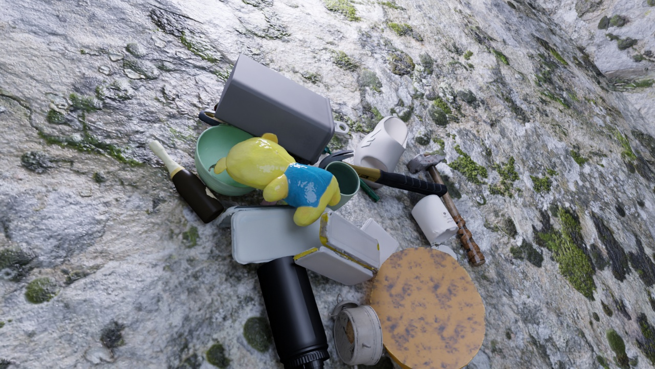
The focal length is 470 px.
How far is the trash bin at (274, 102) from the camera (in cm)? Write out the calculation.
Opposite edges: (225, 83), (331, 139)
Actual size parallel to the image plane ≈ 24.9 cm
Size in pixels = √((331 - 225)² + (139 - 83)²) = 120 px
Distance = focal length × actual size / size in pixels = 470 × 24.9 / 120 = 97.5 cm
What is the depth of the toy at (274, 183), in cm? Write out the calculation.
Opposite edges: (236, 144), (333, 205)
Actual size parallel to the image plane ≈ 20.7 cm
Size in pixels = √((333 - 236)² + (205 - 144)²) = 115 px
Distance = focal length × actual size / size in pixels = 470 × 20.7 / 115 = 84.6 cm
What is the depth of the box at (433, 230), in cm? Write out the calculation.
Opposite edges: (420, 199), (457, 259)
Actual size parallel to the image plane ≈ 16.5 cm
Size in pixels = √((457 - 420)² + (259 - 199)²) = 70 px
Distance = focal length × actual size / size in pixels = 470 × 16.5 / 70 = 110.8 cm
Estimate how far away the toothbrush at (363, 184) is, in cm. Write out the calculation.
Opposite edges: (320, 161), (379, 198)
Actual size parallel to the image plane ≈ 16.4 cm
Size in pixels = √((379 - 320)² + (198 - 161)²) = 70 px
Distance = focal length × actual size / size in pixels = 470 × 16.4 / 70 = 110.1 cm
